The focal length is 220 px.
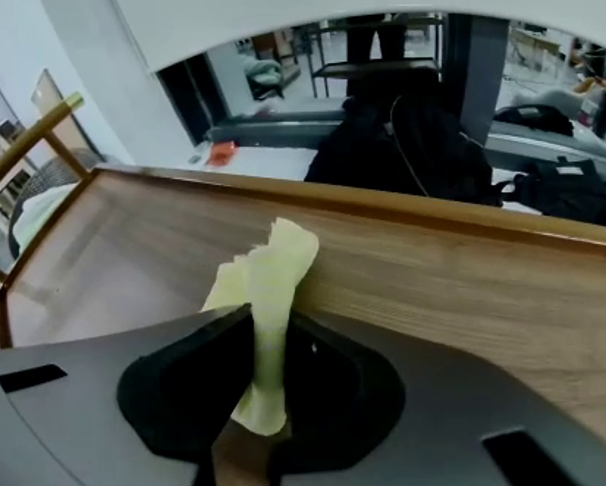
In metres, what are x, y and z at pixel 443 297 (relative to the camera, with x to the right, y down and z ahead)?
(0.068, 0.028, 0.103)

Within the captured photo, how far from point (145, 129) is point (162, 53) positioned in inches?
10.28

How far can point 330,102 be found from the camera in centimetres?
83.0

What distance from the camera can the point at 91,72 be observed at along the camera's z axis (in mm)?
327

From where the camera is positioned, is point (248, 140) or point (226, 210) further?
point (248, 140)

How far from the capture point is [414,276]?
11.1cm

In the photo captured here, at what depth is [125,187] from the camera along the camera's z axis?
0.223 meters

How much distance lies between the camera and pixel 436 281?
0.353 feet

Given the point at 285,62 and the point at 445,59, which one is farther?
the point at 285,62

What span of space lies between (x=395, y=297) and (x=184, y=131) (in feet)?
2.939

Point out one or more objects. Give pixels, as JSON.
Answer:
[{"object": "yellow cloth", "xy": [269, 267]}]

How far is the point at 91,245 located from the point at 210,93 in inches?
33.26

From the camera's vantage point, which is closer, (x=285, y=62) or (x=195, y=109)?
(x=195, y=109)

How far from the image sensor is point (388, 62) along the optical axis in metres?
0.968

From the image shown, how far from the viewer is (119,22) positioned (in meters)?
0.310

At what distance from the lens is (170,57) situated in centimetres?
41.7

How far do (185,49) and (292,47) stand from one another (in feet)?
11.728

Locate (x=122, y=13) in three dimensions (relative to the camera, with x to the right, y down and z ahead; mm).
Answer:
(-512, -652, 294)
